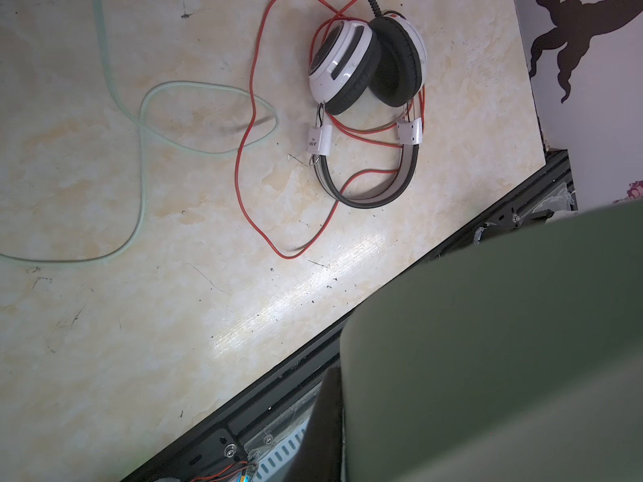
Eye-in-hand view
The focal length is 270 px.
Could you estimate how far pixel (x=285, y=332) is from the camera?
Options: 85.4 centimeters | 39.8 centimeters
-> 39.8 centimeters
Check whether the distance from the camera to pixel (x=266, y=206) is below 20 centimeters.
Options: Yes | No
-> No
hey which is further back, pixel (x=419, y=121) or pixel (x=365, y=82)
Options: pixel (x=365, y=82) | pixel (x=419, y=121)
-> pixel (x=419, y=121)
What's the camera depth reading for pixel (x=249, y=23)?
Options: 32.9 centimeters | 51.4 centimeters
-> 32.9 centimeters
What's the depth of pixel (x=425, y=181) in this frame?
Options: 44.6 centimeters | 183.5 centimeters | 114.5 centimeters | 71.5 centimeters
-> 44.6 centimeters
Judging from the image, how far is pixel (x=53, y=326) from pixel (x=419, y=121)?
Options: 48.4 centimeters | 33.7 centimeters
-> 48.4 centimeters
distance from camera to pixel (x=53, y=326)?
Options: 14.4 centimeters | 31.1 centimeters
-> 31.1 centimeters
